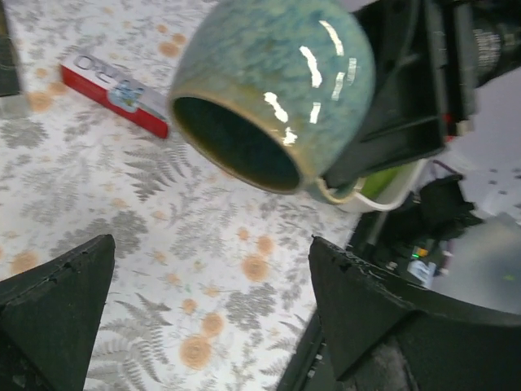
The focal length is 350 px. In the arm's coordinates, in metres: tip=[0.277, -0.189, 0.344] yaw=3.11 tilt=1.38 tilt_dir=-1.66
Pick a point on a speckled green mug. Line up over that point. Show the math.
Speckled green mug: pixel (269, 99)
Going straight down, the gripper lands at: (132, 337)
Gap right in the image ≈ 0.017 m
Gap up in the image ≈ 0.058 m
Image right, in the arm's axes = (cos(yaw), sin(yaw)) = (cos(3.11), sin(3.11)) = (-1.000, 0.032)
Image up, in the arm's axes = (-sin(yaw), cos(yaw)) = (-0.032, -1.000)
Move = gap right · image right + gap up · image up = 0.017 · (-1.000, 0.032) + 0.058 · (-0.032, -1.000) = (-0.019, -0.057) m
New position = tip + move = (0.277, -0.189) + (-0.019, -0.057) = (0.258, -0.246) m
Length of the move = √((-0.019)² + (-0.057)²) = 0.060 m
Lined up before the move (within 0.02 m)? 0.060 ≥ 0.02, so no
